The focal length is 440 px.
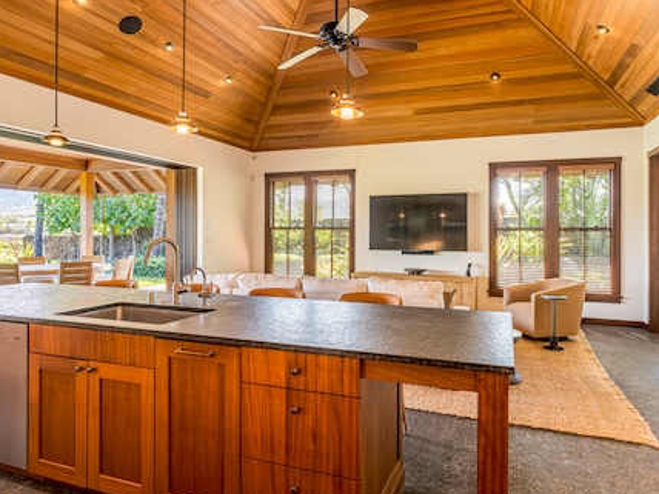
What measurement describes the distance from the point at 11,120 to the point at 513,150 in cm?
645

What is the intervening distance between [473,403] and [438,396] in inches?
12.4

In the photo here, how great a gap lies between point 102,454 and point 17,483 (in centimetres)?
71

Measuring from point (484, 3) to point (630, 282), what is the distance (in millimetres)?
4352

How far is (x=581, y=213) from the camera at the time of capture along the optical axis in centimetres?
647

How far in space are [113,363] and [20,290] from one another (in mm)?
1857

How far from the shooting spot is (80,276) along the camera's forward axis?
6.43 meters

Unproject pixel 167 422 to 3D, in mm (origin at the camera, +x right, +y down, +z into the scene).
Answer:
(-740, 802, 2056)

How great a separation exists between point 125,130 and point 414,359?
5.53 metres

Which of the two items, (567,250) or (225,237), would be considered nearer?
(567,250)

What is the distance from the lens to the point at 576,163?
21.0 feet

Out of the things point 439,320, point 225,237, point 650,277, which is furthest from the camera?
point 225,237

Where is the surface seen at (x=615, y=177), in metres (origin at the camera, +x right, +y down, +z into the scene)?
(4.17, -1.01, 6.26)

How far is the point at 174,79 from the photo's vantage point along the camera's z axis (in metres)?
5.89

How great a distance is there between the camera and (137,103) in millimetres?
5865

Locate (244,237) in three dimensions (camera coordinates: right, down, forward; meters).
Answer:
(-1.60, -0.18, 8.38)

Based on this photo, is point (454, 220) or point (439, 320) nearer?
point (439, 320)

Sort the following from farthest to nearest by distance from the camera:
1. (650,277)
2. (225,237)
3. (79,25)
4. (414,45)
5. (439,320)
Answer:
(225,237) > (650,277) > (79,25) > (414,45) > (439,320)

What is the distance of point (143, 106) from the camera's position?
19.6 feet

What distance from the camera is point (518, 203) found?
6770mm

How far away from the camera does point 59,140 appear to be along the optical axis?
3917mm

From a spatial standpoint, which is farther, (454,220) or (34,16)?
(454,220)

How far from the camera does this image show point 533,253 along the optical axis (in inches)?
263
